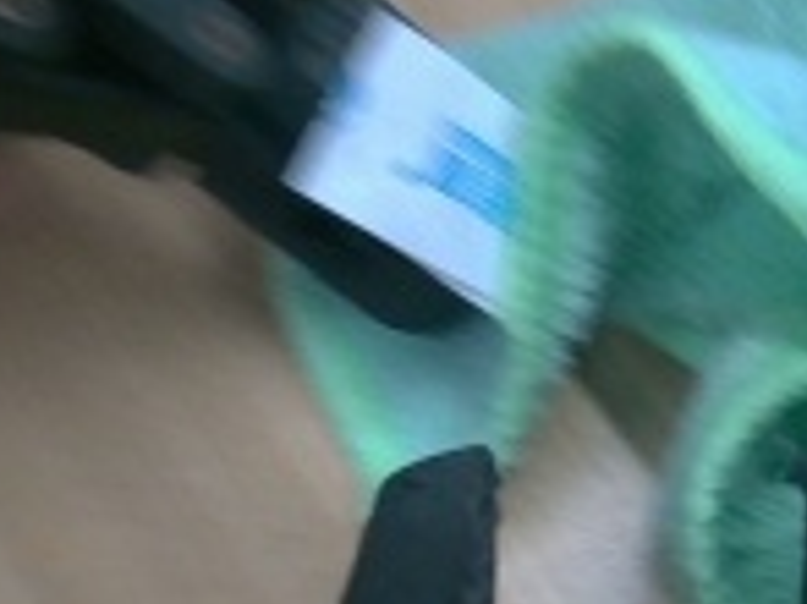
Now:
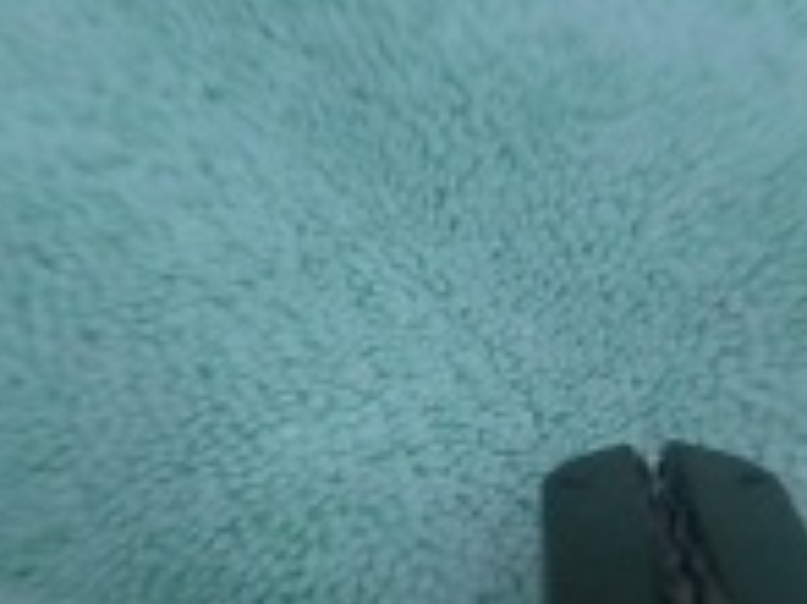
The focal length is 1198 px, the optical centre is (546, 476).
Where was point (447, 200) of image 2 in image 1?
out of view
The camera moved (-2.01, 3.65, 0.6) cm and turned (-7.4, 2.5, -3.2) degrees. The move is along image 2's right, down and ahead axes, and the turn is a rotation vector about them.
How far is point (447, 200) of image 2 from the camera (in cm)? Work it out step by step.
In image 1: out of view, so can't triangulate
Depth by eye ≈ 11.3 cm
